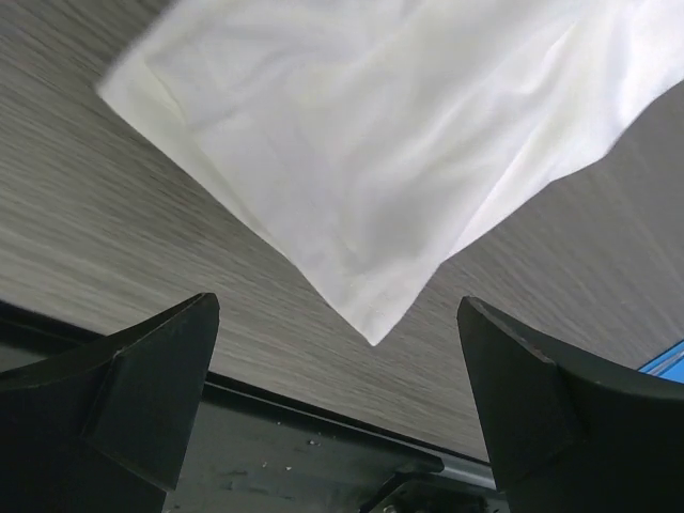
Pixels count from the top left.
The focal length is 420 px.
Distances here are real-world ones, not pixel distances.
### What distance separates the point at x=49, y=407 from the point at x=651, y=354?
40.4 cm

### Relative to the point at x=49, y=407, how far back does the point at x=344, y=382 sit?
17.3 cm

### Estimate the camera's range to the point at x=544, y=136.
16.9 cm

### Estimate the camera's range to the point at x=663, y=364.
34.7 cm

### So how far is the point at x=18, y=221 from the point at x=45, y=76?
5.1 cm

### i need the depth for the point at x=18, y=221
14.2 cm

### What's nearer the camera in this picture, the point at x=651, y=354 or the point at x=45, y=76?
the point at x=45, y=76

